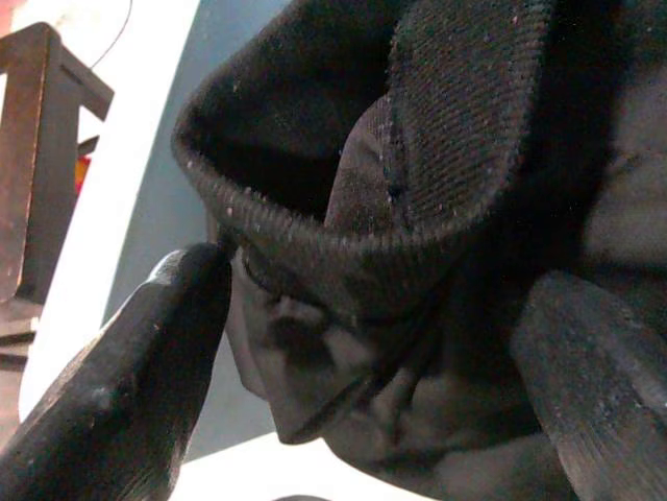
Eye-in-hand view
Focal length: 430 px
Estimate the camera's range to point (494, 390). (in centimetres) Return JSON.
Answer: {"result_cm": 10.5}
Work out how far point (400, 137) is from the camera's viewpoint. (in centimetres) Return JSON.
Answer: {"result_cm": 8.0}
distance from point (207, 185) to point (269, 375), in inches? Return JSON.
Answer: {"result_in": 2.8}
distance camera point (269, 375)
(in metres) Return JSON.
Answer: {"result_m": 0.124}
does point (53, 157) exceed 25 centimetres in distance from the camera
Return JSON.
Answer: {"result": true}
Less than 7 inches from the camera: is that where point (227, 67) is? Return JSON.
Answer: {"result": true}
